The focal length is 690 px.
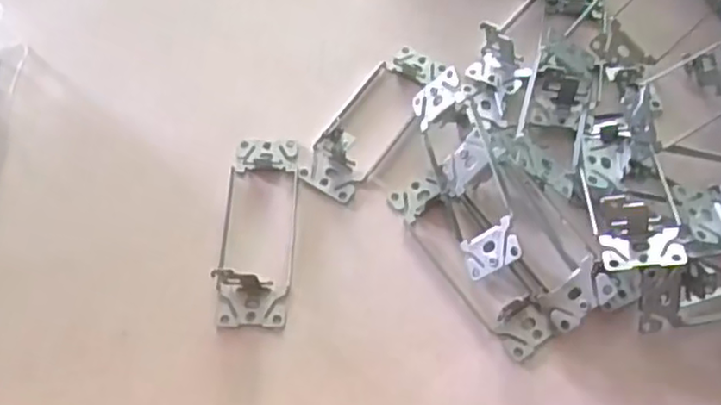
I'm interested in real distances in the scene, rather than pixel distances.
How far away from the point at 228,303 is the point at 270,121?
0.108 metres

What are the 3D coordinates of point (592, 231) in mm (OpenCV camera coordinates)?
(106, 13, 314)

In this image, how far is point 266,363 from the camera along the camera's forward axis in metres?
0.325

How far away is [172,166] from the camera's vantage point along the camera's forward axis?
1.229 ft

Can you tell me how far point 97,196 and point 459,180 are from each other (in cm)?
19.2

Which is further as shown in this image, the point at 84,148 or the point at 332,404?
the point at 84,148

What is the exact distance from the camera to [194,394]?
1.050 ft

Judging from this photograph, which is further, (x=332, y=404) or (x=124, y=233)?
(x=124, y=233)

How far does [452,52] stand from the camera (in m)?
0.404

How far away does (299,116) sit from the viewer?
0.388 m

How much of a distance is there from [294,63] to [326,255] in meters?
0.126

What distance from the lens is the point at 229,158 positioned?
1.228 feet

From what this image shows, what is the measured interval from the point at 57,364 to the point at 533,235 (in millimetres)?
237

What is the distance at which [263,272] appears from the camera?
1.121 ft

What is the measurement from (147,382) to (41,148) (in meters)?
0.151

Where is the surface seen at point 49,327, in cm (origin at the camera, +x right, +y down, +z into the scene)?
(-15.1, 6.1, 33.6)

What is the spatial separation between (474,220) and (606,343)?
0.085 meters

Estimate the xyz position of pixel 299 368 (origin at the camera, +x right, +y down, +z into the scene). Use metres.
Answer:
(-0.029, 0.078, 0.323)

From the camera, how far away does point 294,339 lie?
1.080 ft

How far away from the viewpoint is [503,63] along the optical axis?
15.45 inches

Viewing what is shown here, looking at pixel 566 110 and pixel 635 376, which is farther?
pixel 566 110
